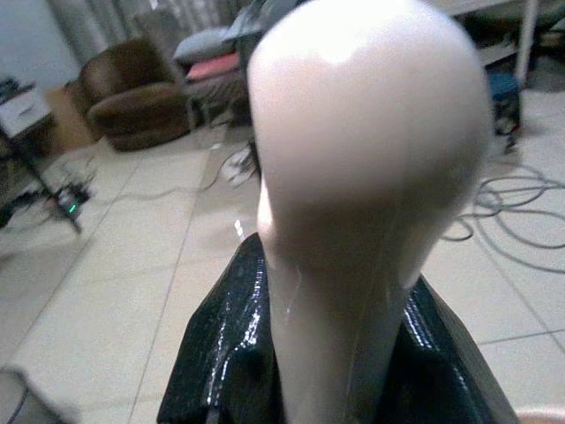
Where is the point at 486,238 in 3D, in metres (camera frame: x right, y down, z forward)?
(0.637, 0.086, 1.152)

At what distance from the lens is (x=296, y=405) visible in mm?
61

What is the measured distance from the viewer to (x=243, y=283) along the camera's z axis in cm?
6.4

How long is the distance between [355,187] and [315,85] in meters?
0.017

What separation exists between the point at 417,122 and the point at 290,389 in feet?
0.157

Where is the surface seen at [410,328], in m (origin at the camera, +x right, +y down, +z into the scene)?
(0.021, 0.020, 0.061)

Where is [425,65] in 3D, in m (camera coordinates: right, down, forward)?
(0.021, -0.022, 0.055)

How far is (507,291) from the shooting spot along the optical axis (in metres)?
0.992

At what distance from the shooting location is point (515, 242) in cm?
111.6

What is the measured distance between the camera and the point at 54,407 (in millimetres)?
1039

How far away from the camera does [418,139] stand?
0.185 ft

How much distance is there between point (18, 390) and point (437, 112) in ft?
3.767

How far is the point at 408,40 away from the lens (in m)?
0.053

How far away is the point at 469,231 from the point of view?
1.196 meters

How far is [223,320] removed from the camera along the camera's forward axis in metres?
0.060

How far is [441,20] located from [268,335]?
0.188 ft
